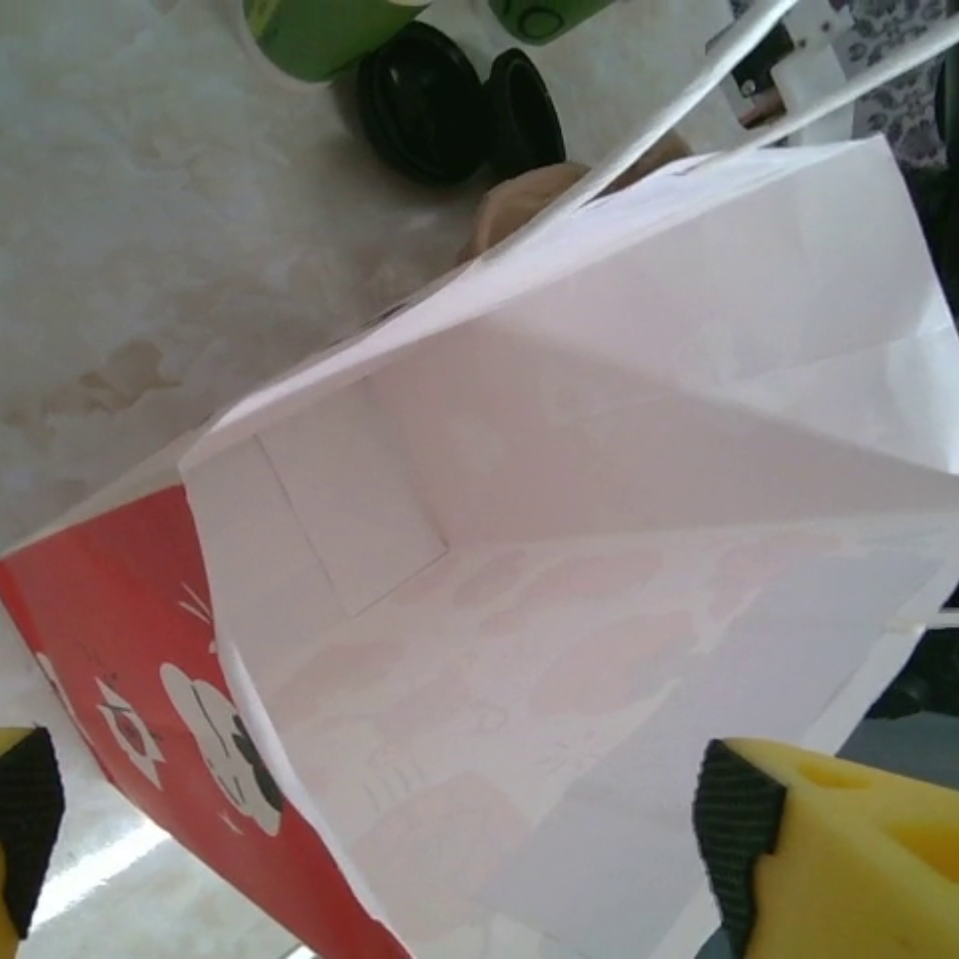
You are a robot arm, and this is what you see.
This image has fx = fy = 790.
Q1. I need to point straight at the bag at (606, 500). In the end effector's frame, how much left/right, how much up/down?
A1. 97 mm to the right, then 81 mm down

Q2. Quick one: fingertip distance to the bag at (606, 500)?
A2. 262 mm

